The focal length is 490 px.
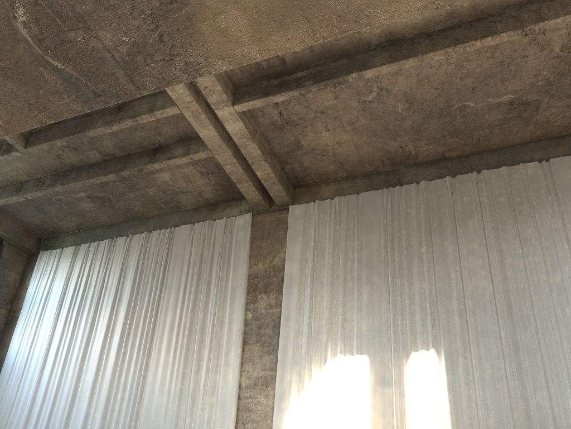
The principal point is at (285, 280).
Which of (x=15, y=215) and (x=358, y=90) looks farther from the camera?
(x=15, y=215)

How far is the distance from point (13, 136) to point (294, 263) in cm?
727

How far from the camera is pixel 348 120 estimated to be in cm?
1111

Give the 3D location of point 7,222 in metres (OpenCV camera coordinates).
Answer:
(-8.76, -1.83, 15.45)

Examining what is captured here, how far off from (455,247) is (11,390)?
12377 mm

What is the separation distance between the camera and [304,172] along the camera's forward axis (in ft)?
42.0

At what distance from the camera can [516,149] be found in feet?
37.5

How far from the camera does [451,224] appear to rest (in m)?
11.0

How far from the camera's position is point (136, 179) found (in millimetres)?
13459

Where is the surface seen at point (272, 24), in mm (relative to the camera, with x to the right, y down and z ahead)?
(-82, -1609, 3085)

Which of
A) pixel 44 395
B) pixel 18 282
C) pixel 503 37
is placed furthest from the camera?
pixel 18 282

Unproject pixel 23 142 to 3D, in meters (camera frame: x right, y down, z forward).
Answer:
(-6.29, -3.33, 11.78)

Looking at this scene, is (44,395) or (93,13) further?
(44,395)

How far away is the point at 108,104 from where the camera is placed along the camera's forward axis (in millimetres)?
3760

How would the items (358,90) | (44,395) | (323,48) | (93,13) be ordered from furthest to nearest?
(44,395) > (358,90) > (323,48) > (93,13)

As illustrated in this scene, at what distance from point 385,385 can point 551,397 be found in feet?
9.79

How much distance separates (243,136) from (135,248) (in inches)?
214

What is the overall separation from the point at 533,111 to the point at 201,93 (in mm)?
7150

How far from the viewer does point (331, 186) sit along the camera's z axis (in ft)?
42.6

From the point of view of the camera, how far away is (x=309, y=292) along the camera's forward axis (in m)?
11.5

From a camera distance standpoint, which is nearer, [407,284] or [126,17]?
[126,17]

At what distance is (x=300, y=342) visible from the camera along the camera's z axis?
11.2 metres

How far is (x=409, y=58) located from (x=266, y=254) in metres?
5.79
